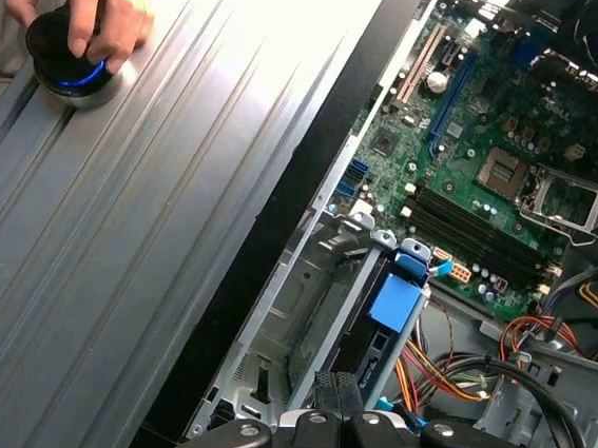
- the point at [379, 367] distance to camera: 9 in.
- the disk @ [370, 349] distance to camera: 9 in.
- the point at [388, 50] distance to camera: 9 in.
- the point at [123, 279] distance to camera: 15 in.
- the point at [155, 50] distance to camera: 15 in.
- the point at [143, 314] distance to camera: 15 in.
